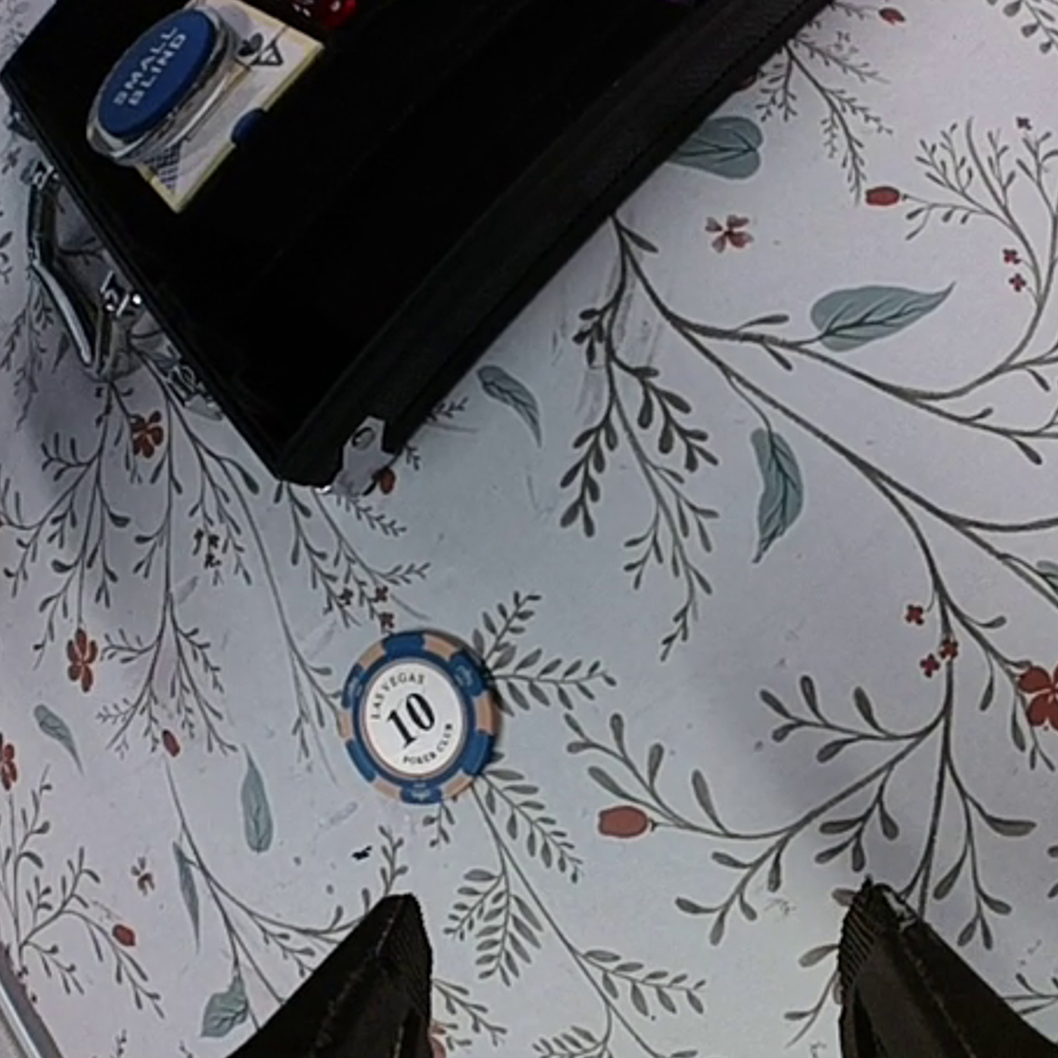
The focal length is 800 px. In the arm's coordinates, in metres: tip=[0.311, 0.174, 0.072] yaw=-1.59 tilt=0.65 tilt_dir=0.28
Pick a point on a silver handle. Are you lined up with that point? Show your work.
Silver handle: pixel (85, 318)
Spot straight below the gripper: (707, 831)
Error right in the picture ≈ -0.200 m
Error up in the picture ≈ 0.148 m
Picture right, in the arm's axes = (cos(yaw), sin(yaw)) = (cos(-1.59), sin(-1.59)) = (-0.019, -1.000)
Picture up, in the arm's axes = (-sin(yaw), cos(yaw)) = (1.000, -0.019)
Move = error right × picture right + error up × picture up = -0.200 × (-0.019, -1.000) + 0.148 × (1.000, -0.019) = (0.152, 0.197) m
Goal = tip + move = (0.311, 0.174) + (0.152, 0.197) = (0.463, 0.371) m
Length of the move = √(0.152² + 0.197²) = 0.249 m
Lined up (within 0.02 m)? 0.249 ≥ 0.02, so no
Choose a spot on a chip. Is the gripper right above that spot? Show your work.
Chip: pixel (416, 694)
Spot straight below the gripper: (707, 831)
Error right in the picture ≈ -0.065 m
Error up in the picture ≈ 0.030 m
Picture right, in the arm's axes = (cos(yaw), sin(yaw)) = (cos(-1.59), sin(-1.59)) = (-0.019, -1.000)
Picture up, in the arm's axes = (-sin(yaw), cos(yaw)) = (1.000, -0.019)
Move = error right × picture right + error up × picture up = -0.065 × (-0.019, -1.000) + 0.030 × (1.000, -0.019) = (0.031, 0.064) m
Goal = tip + move = (0.311, 0.174) + (0.031, 0.064) = (0.342, 0.238) m
Length of the move = √(0.031² + 0.064²) = 0.071 m
Lined up (within 0.02 m)? 0.071 ≥ 0.02, so no
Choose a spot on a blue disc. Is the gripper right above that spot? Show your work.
Blue disc: pixel (157, 73)
Spot straight below the gripper: (707, 831)
Error right in the picture ≈ -0.150 m
Error up in the picture ≈ 0.209 m
Picture right, in the arm's axes = (cos(yaw), sin(yaw)) = (cos(-1.59), sin(-1.59)) = (-0.019, -1.000)
Picture up, in the arm's axes = (-sin(yaw), cos(yaw)) = (1.000, -0.019)
Move = error right × picture right + error up × picture up = -0.150 × (-0.019, -1.000) + 0.209 × (1.000, -0.019) = (0.212, 0.146) m
Goal = tip + move = (0.311, 0.174) + (0.212, 0.146) = (0.523, 0.320) m
Length of the move = √(0.212² + 0.146²) = 0.257 m
Lined up (within 0.02 m)? 0.257 ≥ 0.02, so no
